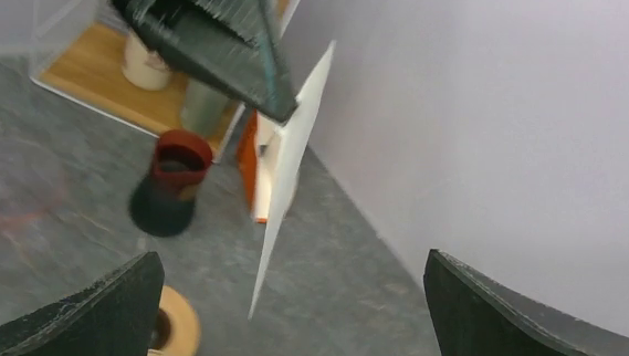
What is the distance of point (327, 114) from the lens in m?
0.875

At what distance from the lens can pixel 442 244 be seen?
77.7cm

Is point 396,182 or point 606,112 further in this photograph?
point 396,182

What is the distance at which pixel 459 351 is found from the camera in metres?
0.118

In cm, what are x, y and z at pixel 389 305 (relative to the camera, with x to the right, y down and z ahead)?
(11.9, 20.3, 74.7)

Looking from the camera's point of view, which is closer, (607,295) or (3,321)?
(3,321)

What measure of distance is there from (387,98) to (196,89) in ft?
0.991

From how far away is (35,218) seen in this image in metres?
0.571

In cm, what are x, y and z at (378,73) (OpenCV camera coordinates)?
(10.3, -16.7, 78.3)

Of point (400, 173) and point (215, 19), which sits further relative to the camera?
point (400, 173)

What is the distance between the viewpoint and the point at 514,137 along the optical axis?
0.662m

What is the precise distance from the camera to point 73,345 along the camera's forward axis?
0.288 feet

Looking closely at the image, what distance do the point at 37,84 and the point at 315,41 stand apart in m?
0.455

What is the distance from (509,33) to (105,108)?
58.7 cm

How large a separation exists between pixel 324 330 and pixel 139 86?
48.5cm

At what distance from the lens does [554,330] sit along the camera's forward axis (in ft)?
0.279

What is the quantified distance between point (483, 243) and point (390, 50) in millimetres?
331

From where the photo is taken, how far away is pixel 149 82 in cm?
77.5

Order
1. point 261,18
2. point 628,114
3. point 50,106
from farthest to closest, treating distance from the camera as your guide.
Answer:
point 50,106, point 628,114, point 261,18

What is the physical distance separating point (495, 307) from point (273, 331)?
0.564 meters

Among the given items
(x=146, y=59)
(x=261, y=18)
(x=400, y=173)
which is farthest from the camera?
(x=400, y=173)

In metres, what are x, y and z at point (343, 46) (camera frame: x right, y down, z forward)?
(0.048, -0.219, 0.818)

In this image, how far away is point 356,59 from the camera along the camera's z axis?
2.641 feet
